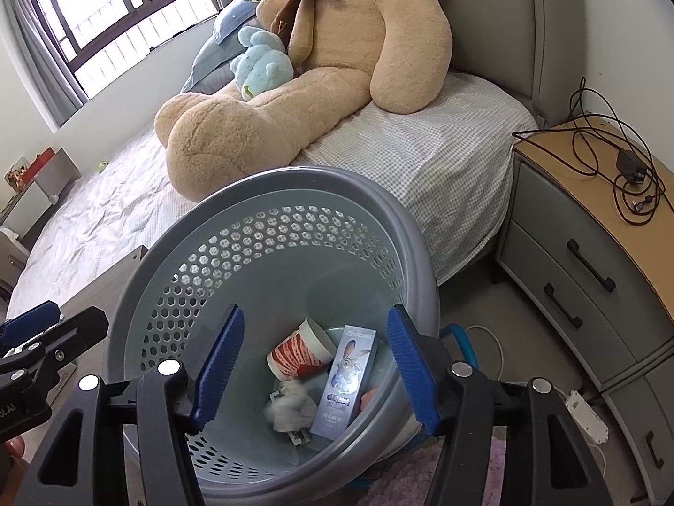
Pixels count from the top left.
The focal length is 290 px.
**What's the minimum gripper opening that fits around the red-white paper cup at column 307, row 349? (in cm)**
5.8

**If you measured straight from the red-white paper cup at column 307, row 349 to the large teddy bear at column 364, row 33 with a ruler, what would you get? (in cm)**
64.0

